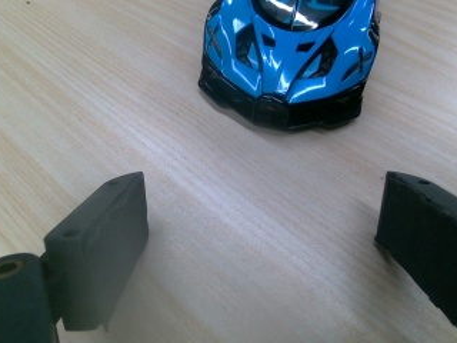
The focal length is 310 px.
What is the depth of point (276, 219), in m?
0.106
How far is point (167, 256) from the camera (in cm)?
10.0
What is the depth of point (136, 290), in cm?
9.5
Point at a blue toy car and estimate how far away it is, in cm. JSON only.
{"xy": [290, 49], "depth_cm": 11.7}
